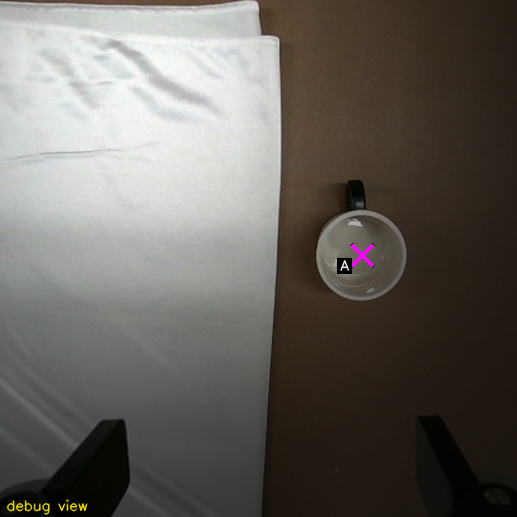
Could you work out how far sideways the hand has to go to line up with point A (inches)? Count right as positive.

+3.3

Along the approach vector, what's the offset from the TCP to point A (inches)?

17.1

